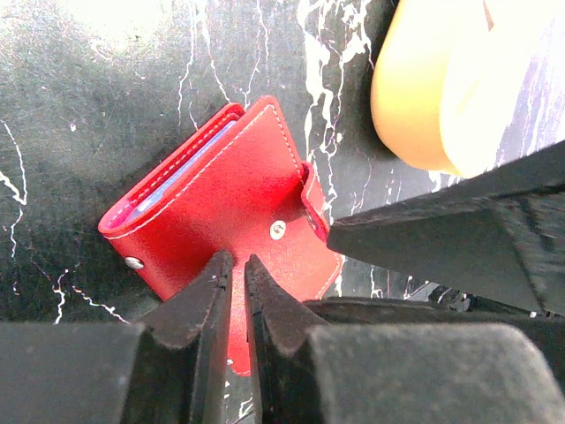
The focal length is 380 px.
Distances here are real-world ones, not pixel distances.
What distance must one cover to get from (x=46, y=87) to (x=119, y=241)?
1.97 inches

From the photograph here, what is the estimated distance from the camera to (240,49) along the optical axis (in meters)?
0.147

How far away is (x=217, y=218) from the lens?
139 mm

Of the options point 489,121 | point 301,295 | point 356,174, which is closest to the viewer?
point 301,295

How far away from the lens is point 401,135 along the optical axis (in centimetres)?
20.9

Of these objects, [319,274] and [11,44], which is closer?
[11,44]

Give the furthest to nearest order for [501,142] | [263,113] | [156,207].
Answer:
[501,142]
[263,113]
[156,207]

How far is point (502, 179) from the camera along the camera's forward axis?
0.101m

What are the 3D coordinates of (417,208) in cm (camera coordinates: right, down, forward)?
(3.9, -0.1, 11.5)

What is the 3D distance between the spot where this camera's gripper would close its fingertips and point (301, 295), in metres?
0.053

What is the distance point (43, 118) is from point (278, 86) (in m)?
0.096

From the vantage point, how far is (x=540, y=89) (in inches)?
17.80

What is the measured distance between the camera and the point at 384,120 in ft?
0.686

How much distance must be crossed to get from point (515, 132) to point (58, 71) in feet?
1.470

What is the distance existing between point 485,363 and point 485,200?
0.253ft

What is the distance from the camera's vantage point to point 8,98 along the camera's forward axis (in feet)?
0.313

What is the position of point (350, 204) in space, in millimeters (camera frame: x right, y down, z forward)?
(39, -4, 231)

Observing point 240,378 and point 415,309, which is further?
point 240,378

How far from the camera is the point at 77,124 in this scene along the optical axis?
110 millimetres

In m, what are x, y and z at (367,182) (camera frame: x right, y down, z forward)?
(0.051, -0.018, 0.239)

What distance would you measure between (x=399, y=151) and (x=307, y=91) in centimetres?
7.3

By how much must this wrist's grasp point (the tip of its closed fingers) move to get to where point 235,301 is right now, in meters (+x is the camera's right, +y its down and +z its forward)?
(-0.002, 0.019, 0.013)

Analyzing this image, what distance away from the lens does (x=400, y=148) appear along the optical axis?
22.0 centimetres

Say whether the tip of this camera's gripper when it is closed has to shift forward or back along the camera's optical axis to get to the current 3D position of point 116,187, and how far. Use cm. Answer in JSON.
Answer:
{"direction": "back", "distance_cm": 2.4}

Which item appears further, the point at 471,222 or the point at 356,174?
the point at 356,174

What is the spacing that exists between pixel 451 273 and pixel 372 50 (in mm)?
134

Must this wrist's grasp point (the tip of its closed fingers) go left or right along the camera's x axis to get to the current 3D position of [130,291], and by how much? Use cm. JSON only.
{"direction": "left", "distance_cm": 3.9}
